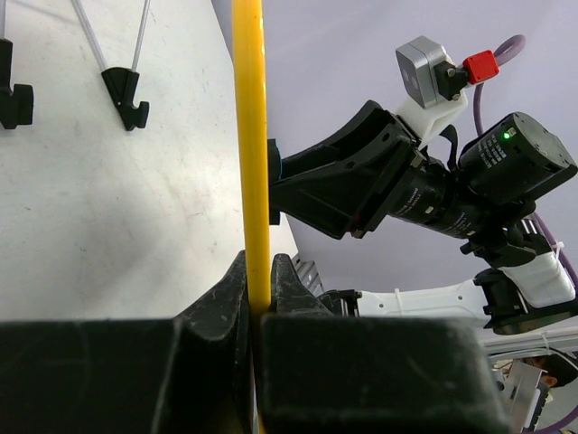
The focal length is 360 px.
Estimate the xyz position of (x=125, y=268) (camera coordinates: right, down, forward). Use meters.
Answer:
(-0.160, 0.048, 0.358)

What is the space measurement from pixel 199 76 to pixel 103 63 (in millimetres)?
244

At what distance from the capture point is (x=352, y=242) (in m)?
0.86

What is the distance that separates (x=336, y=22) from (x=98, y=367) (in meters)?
0.88

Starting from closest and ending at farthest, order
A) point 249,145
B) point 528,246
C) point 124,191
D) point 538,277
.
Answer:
point 249,145 → point 528,246 → point 124,191 → point 538,277

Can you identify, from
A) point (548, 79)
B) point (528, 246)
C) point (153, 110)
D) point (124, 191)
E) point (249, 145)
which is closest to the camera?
point (249, 145)

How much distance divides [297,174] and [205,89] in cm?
41.2

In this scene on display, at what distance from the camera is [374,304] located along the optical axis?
56.1cm

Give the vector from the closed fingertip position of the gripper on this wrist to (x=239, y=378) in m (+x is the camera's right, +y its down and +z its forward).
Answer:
(-0.004, 0.017, -0.075)

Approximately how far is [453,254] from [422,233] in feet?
0.28

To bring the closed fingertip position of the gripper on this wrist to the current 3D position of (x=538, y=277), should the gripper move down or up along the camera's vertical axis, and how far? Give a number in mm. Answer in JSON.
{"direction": "down", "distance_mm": 52}

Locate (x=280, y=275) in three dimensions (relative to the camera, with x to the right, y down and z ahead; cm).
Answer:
(-0.1, 1.8, 11.4)

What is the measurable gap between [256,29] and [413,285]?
2.817 ft

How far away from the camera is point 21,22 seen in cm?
32.8

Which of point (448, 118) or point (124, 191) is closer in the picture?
point (448, 118)

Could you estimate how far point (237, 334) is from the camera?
0.08 meters

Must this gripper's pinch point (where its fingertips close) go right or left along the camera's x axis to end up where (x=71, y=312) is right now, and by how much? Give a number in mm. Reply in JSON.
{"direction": "left", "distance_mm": 170}

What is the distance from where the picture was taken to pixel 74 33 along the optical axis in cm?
38.3

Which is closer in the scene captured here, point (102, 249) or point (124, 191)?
point (102, 249)

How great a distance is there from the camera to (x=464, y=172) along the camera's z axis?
0.979 ft

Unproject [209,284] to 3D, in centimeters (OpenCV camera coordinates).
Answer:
(-9.9, 8.7, 48.2)

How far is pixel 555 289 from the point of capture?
17.42 inches

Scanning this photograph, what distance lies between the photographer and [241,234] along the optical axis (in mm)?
607

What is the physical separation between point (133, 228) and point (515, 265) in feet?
1.29

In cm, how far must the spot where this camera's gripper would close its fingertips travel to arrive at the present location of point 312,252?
75.3

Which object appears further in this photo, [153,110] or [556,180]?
[153,110]

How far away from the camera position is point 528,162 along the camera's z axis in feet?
0.86
